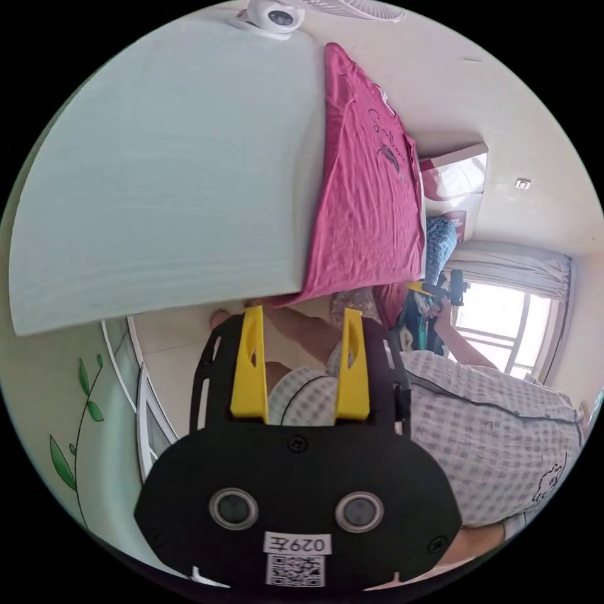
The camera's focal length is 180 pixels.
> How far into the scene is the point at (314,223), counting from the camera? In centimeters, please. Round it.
23 centimeters.
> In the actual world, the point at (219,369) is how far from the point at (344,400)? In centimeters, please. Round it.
6 centimeters.
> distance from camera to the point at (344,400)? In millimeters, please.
66 millimeters.
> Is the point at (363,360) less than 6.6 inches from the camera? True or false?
True.
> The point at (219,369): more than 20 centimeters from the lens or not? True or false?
False.
